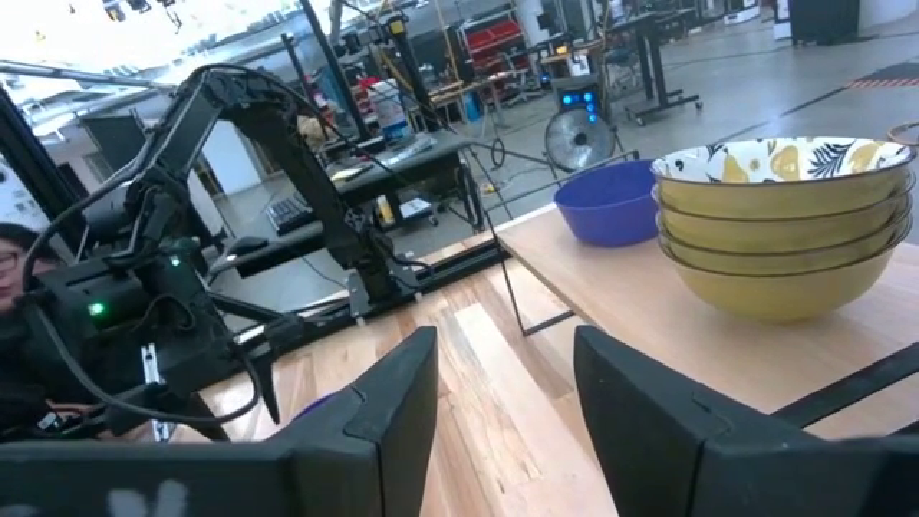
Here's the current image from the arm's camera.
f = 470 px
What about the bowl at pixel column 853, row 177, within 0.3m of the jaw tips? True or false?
true
